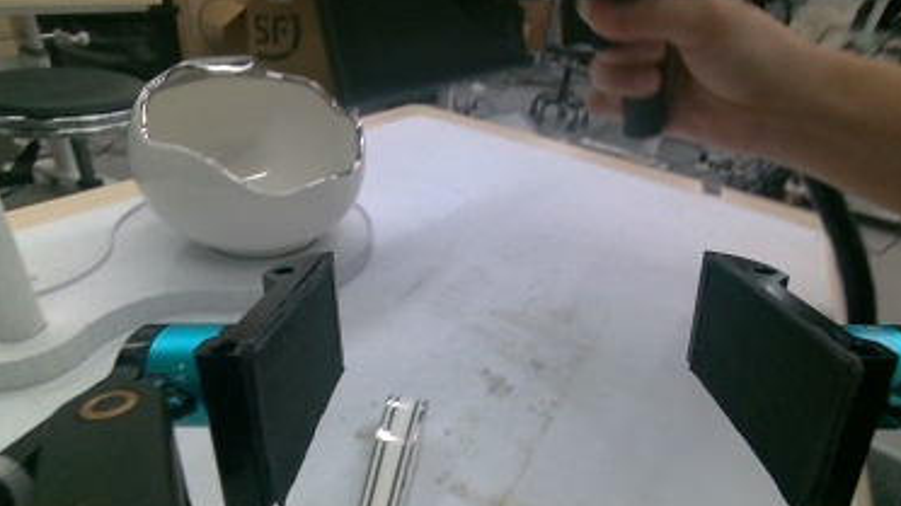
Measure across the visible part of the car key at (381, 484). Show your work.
Physical size ~ 1.5 cm
Edges: (366, 481), (404, 490)
Apparent size = sqrt((404 - 366)**2 + (490 - 481)**2) = 39 px
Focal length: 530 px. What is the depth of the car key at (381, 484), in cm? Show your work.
Depth = focal length * physical size / apparent size = 530 * 1.5 / 39 = 20.4 cm
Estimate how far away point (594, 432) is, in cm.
25.6
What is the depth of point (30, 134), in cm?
87.2
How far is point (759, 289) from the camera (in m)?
0.086
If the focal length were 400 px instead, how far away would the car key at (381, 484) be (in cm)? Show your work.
Depth = focal length * physical size / apparent size = 400 * 1.5 / 39 = 15.4 cm
